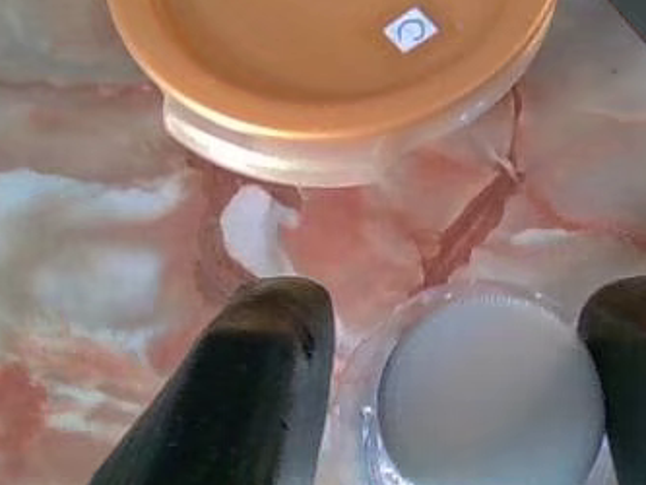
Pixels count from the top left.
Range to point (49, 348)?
around 24.9 centimeters
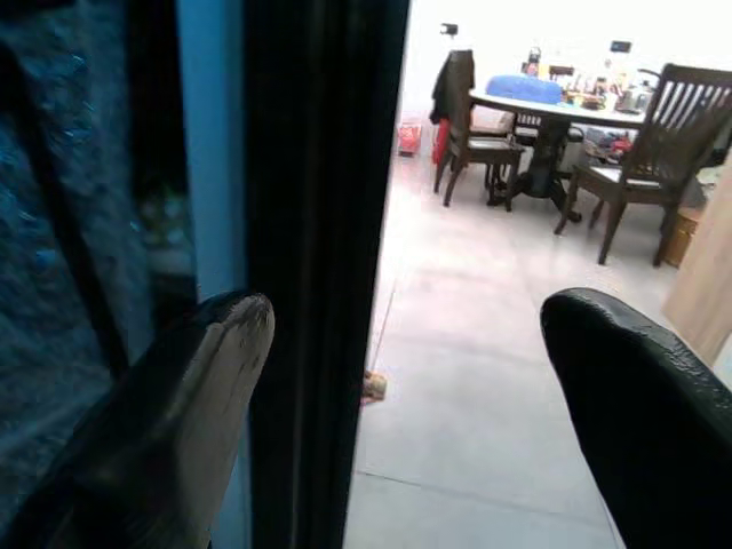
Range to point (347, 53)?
around 18.0 centimeters
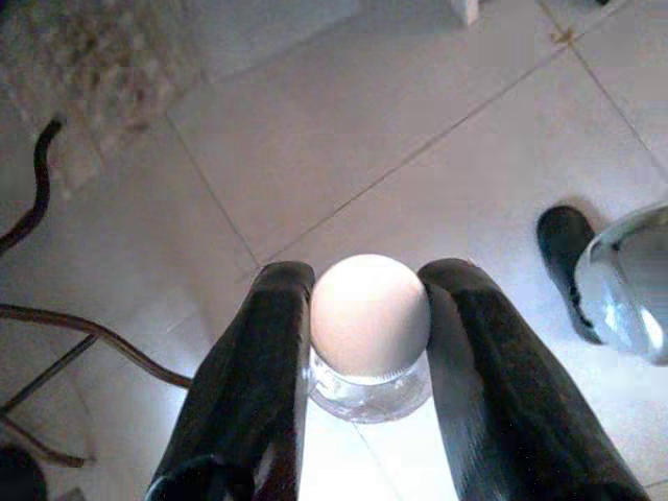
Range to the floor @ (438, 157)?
around 61.9 centimeters
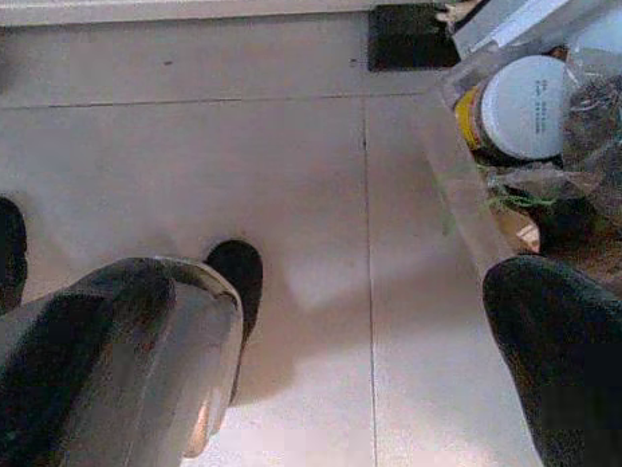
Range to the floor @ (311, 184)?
around 61.9 centimeters
